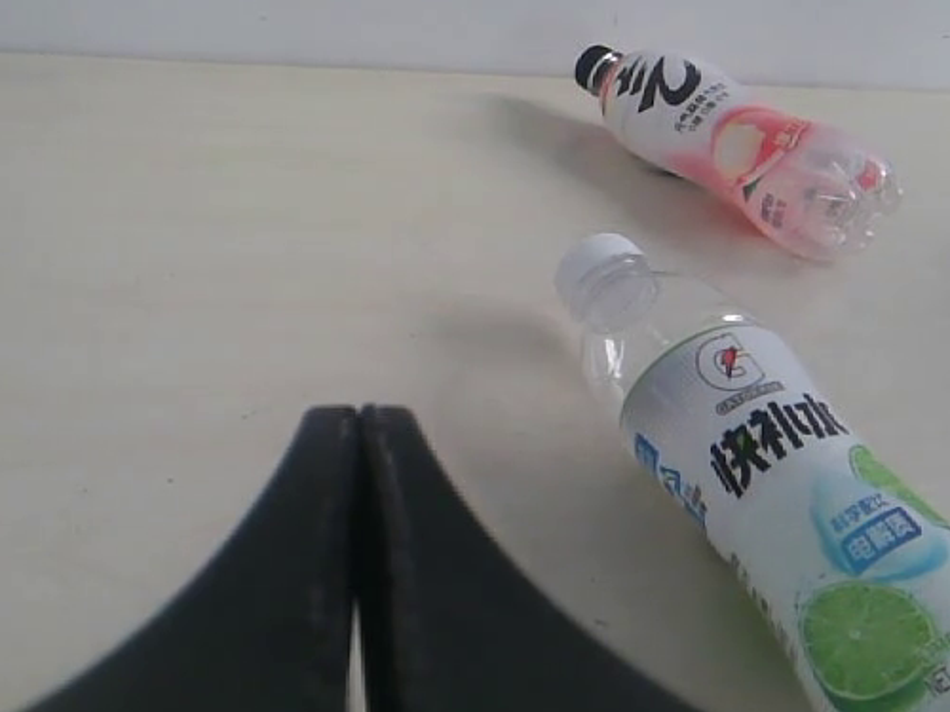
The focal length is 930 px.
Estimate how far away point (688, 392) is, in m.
0.30
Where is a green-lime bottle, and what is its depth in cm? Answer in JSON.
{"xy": [760, 477], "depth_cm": 27.1}
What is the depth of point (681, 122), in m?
0.53
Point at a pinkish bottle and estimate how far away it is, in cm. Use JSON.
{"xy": [732, 152], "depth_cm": 50.9}
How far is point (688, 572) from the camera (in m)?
0.33
